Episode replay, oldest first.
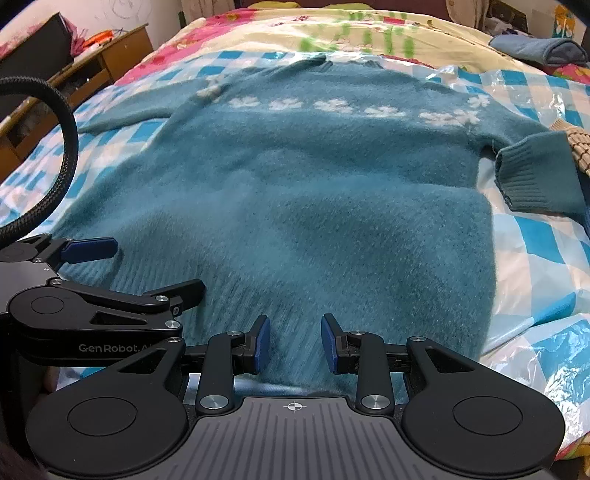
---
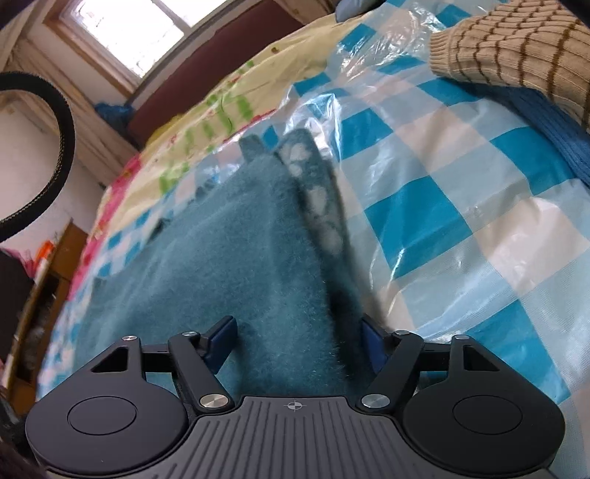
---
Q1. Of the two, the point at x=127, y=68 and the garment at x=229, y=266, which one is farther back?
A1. I think the point at x=127, y=68.

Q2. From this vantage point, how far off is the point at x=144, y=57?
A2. The depth is 63.1 inches.

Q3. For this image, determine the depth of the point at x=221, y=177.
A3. Its depth is about 14.4 inches.

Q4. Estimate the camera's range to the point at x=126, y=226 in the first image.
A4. About 9.0 inches.

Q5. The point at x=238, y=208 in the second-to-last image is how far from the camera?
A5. Its depth is about 9.6 inches.

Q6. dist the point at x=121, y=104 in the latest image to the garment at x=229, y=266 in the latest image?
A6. It's about 97.9 inches.

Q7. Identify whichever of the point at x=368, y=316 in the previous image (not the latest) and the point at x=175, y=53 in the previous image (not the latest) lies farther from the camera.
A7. the point at x=175, y=53 in the previous image (not the latest)

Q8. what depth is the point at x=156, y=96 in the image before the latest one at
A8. 17.2 inches or so.

